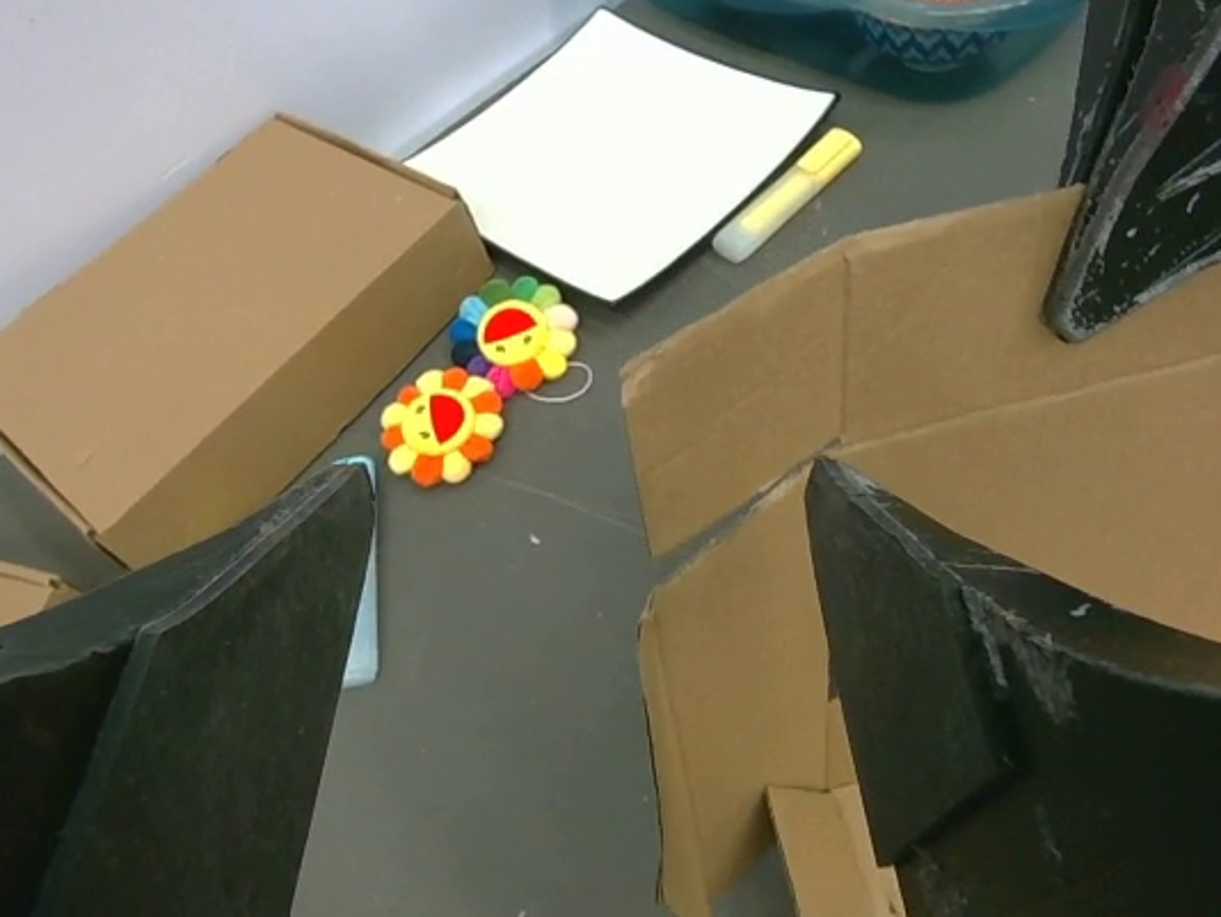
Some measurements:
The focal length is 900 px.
**Question:** If claim one is that the orange flower toy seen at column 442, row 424 is narrower than the paper box seen at column 172, row 385 and claim two is that the orange flower toy is wider than the paper box seen at column 172, row 385, which is accurate, claim two or claim one?
a: claim one
b: claim two
**Answer:** a: claim one

**Question:** Which of the orange flower toy or the paper box seen at column 172, row 385 would need the larger backdrop to be photographed in full?
a: the paper box
b: the orange flower toy
**Answer:** a: the paper box

